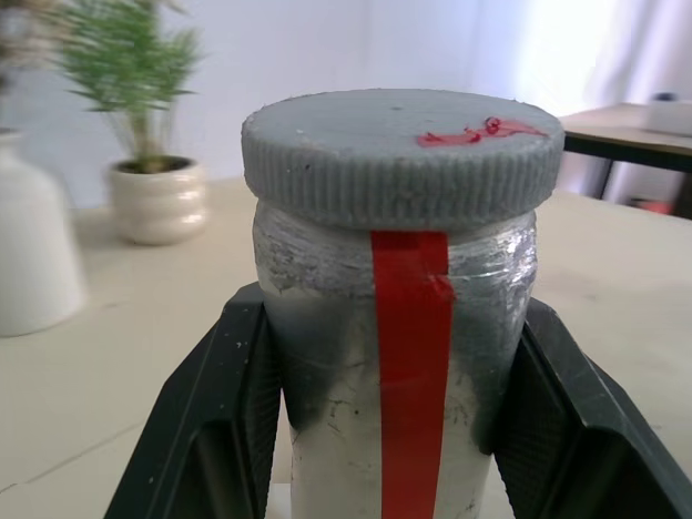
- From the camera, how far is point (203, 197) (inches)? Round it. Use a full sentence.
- Along the camera's viewing axis, point (203, 197) is 18 inches out.
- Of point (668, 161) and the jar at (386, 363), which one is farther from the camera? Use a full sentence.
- Of the jar at (386, 363) and point (668, 161), the one sitting further away is point (668, 161).
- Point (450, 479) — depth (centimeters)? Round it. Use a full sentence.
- Point (450, 479) is at a depth of 7 centimeters.
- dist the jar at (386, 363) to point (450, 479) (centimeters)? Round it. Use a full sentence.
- The straight-line distance between the jar at (386, 363) and point (450, 479) is 3 centimeters.
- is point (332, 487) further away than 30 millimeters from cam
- Yes
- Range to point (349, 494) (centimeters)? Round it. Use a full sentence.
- Point (349, 494) appears at a camera distance of 8 centimeters.
